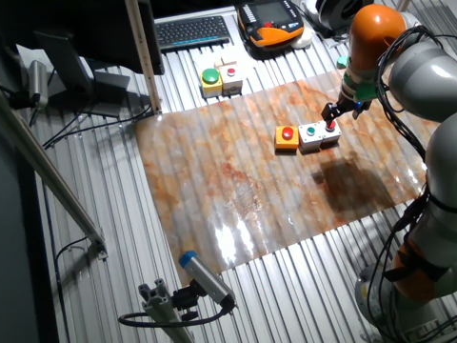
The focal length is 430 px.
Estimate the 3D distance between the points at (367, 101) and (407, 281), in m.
0.552
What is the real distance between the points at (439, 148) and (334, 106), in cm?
54.0
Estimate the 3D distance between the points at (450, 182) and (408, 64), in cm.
26.4
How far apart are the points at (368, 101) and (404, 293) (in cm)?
56.4
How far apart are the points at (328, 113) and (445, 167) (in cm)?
56.2
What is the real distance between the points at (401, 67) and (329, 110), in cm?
38.1
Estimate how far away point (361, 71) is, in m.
1.070
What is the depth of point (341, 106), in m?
1.238
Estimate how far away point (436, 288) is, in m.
0.938
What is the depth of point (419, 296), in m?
0.958
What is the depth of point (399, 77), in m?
0.874
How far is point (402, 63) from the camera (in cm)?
87.2
